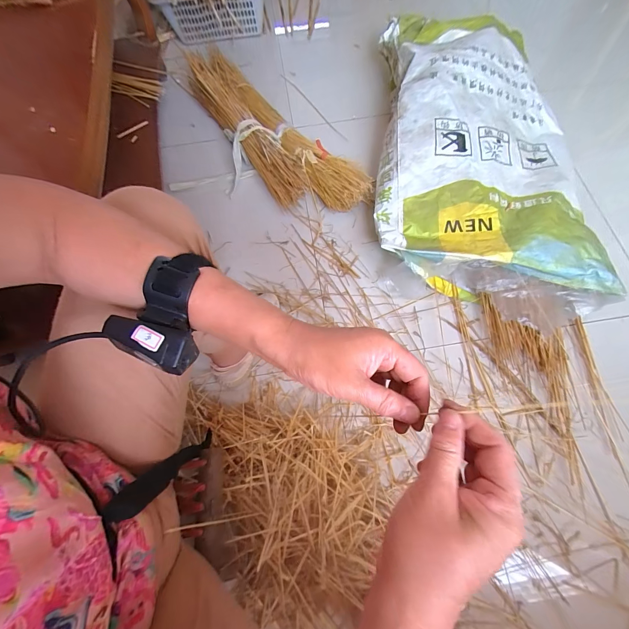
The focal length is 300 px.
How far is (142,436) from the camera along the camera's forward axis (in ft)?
1.240

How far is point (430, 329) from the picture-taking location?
0.720 metres

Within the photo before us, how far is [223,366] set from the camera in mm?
624

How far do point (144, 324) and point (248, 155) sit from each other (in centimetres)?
80.6

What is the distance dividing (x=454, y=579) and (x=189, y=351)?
0.228 m

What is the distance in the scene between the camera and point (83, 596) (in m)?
0.216

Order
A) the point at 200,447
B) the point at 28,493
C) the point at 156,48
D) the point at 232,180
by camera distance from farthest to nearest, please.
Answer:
the point at 156,48
the point at 232,180
the point at 200,447
the point at 28,493

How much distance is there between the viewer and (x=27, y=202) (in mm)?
224

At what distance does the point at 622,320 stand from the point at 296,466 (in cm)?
82.3

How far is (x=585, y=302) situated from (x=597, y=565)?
507mm

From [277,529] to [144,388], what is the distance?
307 mm

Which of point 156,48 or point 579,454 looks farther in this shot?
point 156,48

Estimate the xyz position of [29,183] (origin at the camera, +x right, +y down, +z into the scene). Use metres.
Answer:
(-0.213, -0.097, 0.233)

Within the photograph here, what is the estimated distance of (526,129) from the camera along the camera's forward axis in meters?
0.824

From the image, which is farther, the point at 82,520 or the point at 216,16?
the point at 216,16

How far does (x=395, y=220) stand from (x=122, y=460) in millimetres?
700

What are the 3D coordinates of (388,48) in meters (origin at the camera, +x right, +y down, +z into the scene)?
(0.232, -0.833, 0.965)

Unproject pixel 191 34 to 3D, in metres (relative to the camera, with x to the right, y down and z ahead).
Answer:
(-0.458, -1.043, 1.164)

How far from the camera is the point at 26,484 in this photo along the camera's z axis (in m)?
0.205

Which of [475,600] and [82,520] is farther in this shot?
[475,600]

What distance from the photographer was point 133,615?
280 millimetres

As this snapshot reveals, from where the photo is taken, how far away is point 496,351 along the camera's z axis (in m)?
0.675

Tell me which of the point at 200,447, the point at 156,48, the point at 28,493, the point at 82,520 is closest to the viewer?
the point at 28,493
